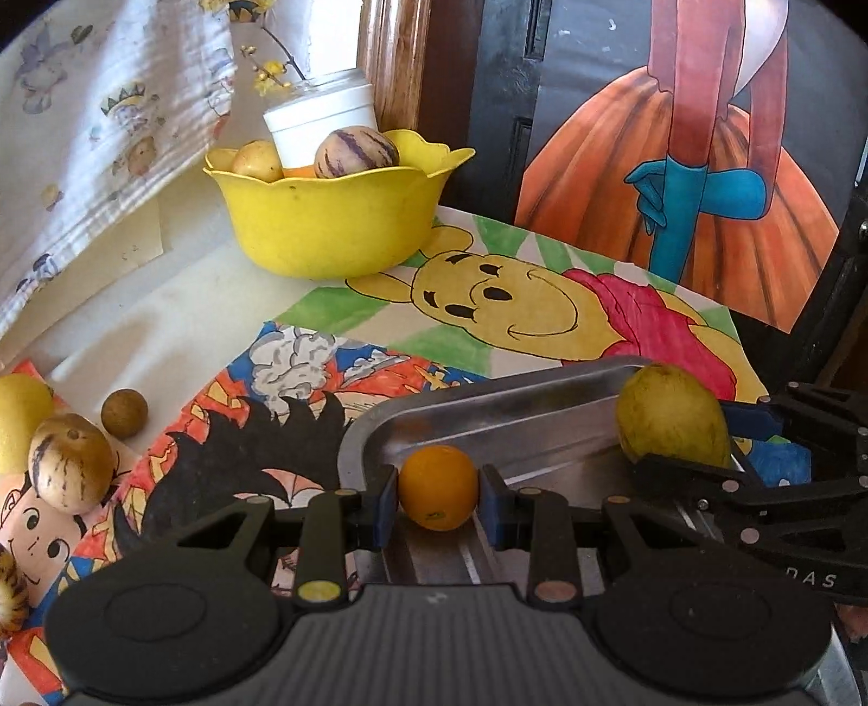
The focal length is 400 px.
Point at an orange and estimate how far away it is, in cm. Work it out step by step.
Pixel: (438, 484)
Endpoints: (438, 446), (438, 530)
Span in pixels = 530 − 446 = 84 px
Actual span ≈ 3.2 cm
Distance from the camera = focal length × actual span / span in pixels = 400 × 3.2 / 84 = 15.2 cm
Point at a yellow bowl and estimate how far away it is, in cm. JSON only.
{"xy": [357, 224], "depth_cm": 25.4}
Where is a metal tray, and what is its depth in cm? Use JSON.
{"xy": [547, 430], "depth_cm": 20.7}
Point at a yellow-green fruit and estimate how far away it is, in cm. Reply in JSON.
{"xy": [667, 413], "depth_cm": 15.6}
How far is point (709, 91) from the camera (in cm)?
38.5
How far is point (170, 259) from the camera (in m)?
0.29
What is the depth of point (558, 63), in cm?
44.2
